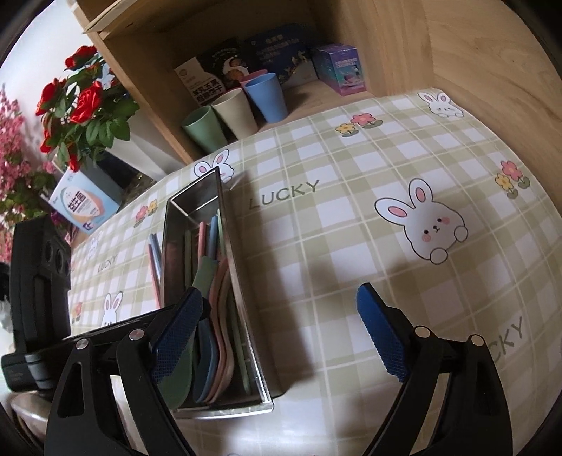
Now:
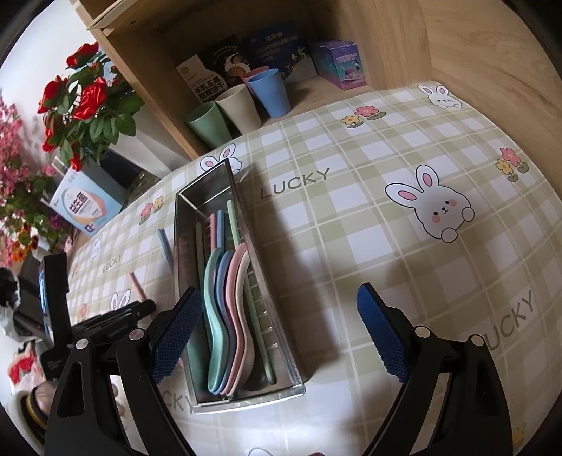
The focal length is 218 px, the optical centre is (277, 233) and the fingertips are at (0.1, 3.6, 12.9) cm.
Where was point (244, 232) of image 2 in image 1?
[228, 243]
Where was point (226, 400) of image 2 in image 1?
[206, 407]
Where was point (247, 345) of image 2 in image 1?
[228, 355]
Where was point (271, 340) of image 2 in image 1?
[248, 353]
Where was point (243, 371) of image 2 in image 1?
[223, 381]
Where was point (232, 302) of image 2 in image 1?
[214, 312]
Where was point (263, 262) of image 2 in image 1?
[245, 275]
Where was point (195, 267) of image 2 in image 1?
[182, 275]
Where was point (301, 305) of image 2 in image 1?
[279, 321]
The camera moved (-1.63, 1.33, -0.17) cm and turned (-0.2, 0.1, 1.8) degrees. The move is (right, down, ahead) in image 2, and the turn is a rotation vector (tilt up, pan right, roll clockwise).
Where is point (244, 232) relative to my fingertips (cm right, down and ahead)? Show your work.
In image 1: (228, 243)
Lens distortion: too large to triangulate
Estimated depth ≈ 19.6 cm
Right of the camera = (x - centre x) * depth / focal length = (244 - 277) * 19.6 / 218 = -3.0 cm
Down from the camera = (y - centre y) * depth / focal length = (232 - 233) * 19.6 / 218 = -0.1 cm
From the fingertips = (right, down, depth) - fingertips = (-3.0, -0.1, 19.6) - (0.1, 3.6, 12.9) = (-3.1, -3.7, 6.7) cm
Is that point where the fingertips would close? no
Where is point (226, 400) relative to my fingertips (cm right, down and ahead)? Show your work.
In image 1: (206, 407)
Lens distortion: too large to triangulate
Estimated depth ≈ 14.4 cm
Right of the camera ≈ -4.4 cm
Down from the camera ≈ 14.6 cm
From the fingertips = (right, down, depth) - fingertips = (-4.4, 14.6, 14.4) - (0.1, 3.6, 12.9) = (-4.5, 11.0, 1.5) cm
Is that point where the fingertips would close? no
